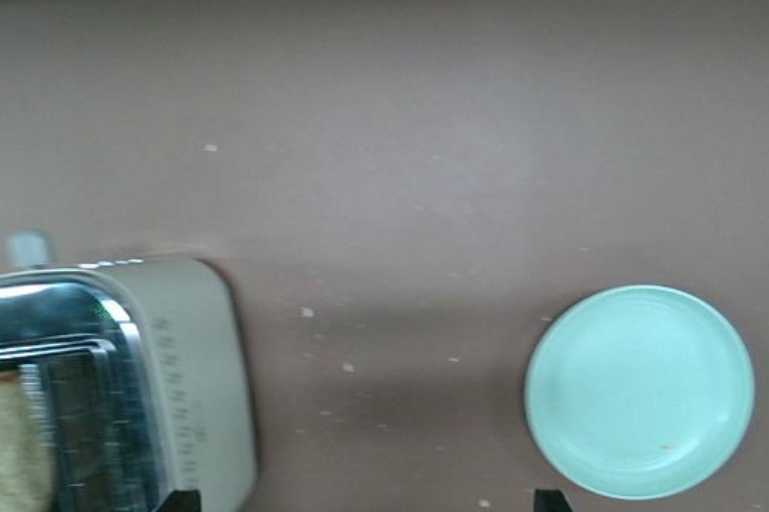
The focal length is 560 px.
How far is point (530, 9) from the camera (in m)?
0.496
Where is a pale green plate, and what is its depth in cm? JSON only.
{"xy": [640, 389], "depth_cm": 51.8}
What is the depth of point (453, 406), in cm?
54.0
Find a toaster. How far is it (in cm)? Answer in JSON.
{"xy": [196, 370], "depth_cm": 43.7}
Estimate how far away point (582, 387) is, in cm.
52.1
